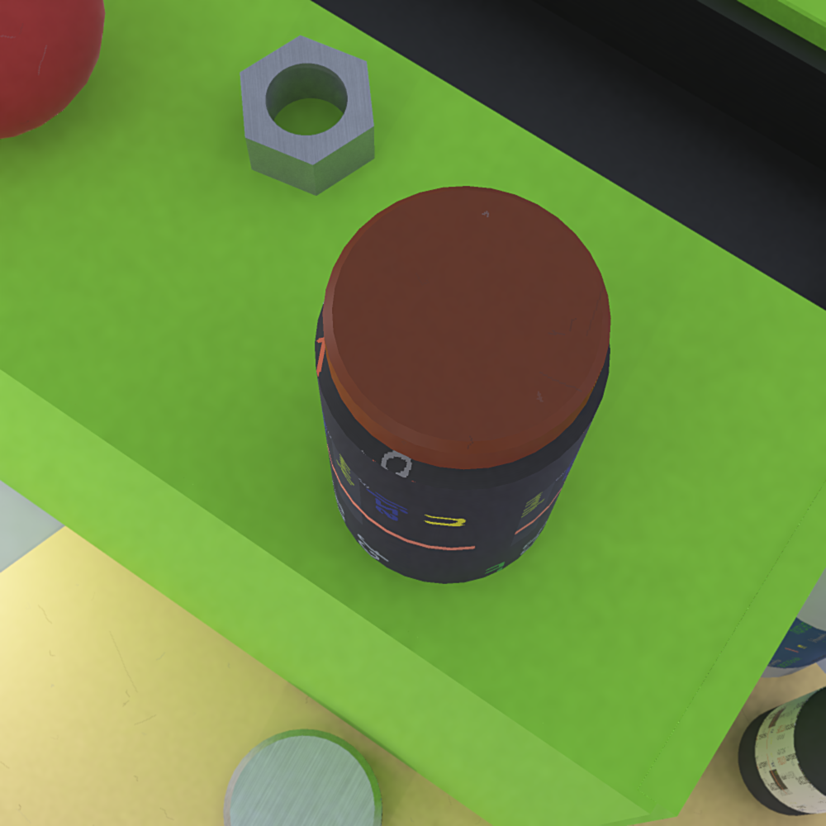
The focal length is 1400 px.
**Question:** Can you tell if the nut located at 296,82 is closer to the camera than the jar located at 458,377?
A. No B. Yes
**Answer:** A

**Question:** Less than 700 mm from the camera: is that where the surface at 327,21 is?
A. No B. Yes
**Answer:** B

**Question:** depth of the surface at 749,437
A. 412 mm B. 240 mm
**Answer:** A

